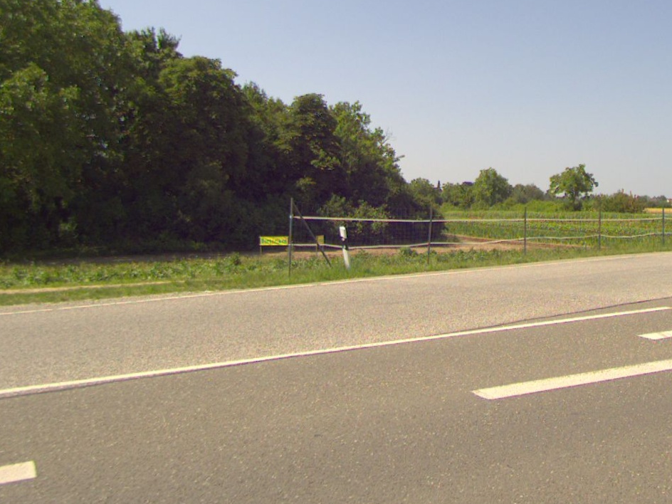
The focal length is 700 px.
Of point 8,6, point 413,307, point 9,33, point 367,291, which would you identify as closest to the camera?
point 413,307

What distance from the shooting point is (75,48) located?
124 ft

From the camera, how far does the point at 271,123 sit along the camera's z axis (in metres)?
51.6

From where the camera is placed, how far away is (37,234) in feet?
136

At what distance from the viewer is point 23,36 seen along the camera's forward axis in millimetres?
35500

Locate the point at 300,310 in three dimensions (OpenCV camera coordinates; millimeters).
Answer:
(-421, 701, 9076)

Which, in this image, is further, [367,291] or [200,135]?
[200,135]

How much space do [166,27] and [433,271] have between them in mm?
47789

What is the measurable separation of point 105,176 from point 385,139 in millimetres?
20790

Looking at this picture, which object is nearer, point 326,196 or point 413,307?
point 413,307

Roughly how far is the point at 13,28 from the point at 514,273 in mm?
32919

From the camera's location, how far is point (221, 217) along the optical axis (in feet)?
146

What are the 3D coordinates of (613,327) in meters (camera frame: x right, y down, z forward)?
(3.01, 0.80, 7.42)

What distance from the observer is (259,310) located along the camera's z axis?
30.3ft

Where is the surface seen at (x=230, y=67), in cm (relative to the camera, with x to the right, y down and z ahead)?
(-683, -1157, 4584)

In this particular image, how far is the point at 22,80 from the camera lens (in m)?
33.7

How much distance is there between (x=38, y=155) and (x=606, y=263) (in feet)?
101

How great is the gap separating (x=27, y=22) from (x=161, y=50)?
13.2 metres

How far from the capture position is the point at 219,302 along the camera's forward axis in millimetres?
10106

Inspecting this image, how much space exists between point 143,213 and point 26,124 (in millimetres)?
10623

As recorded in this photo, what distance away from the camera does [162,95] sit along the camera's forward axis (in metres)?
44.0

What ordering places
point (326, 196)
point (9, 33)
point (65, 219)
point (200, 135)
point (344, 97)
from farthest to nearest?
point (344, 97)
point (326, 196)
point (200, 135)
point (65, 219)
point (9, 33)

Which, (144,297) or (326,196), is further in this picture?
(326,196)
